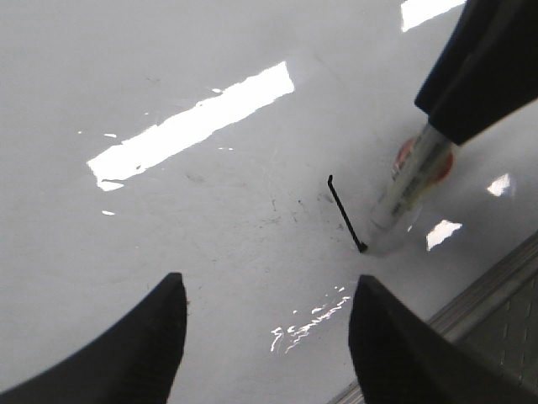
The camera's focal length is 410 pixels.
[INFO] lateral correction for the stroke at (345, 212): right
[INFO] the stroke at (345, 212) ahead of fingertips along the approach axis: 5.5 inches
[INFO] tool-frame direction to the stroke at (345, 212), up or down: down
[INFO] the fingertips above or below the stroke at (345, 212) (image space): below
